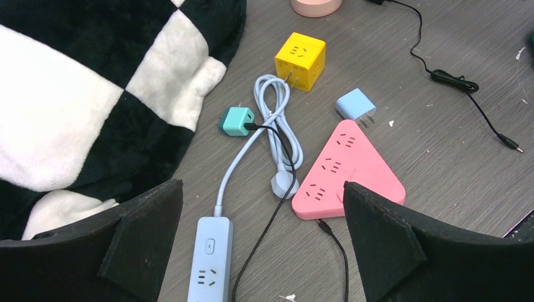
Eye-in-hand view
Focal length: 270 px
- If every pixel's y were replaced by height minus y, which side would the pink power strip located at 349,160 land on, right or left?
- right
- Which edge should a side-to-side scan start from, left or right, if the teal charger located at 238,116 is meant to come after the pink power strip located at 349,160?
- right
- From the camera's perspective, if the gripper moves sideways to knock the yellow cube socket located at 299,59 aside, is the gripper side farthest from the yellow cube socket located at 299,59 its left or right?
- left
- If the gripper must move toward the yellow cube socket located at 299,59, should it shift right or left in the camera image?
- right
